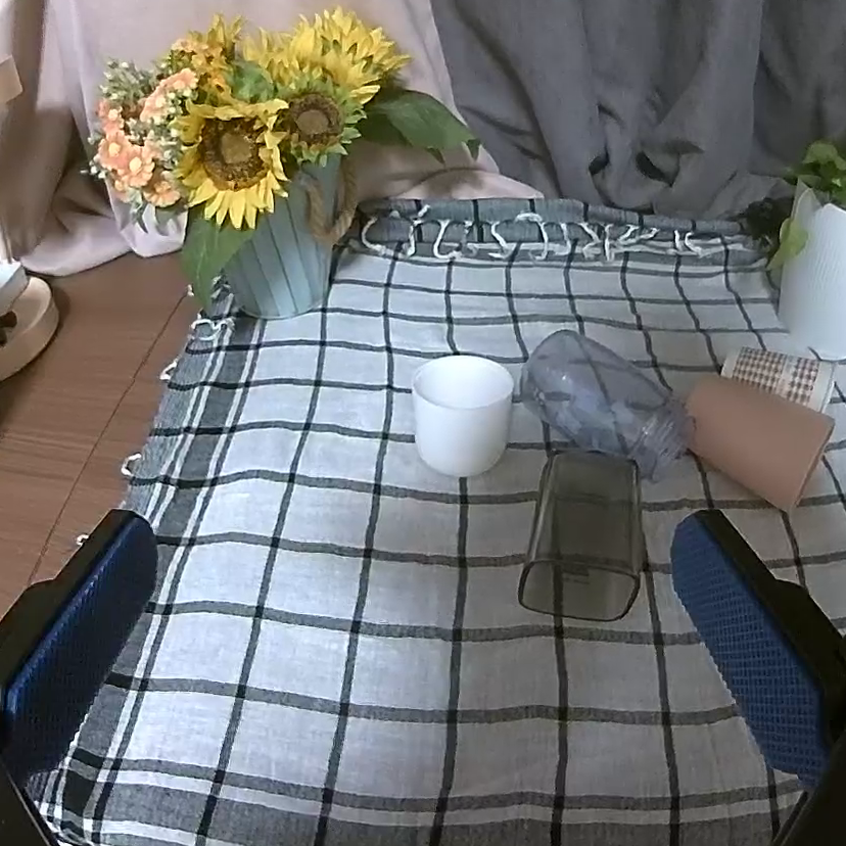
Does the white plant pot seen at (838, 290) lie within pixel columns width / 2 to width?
yes
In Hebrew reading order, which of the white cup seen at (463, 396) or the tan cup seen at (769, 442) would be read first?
the tan cup
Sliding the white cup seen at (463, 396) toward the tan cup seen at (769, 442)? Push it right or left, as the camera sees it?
right
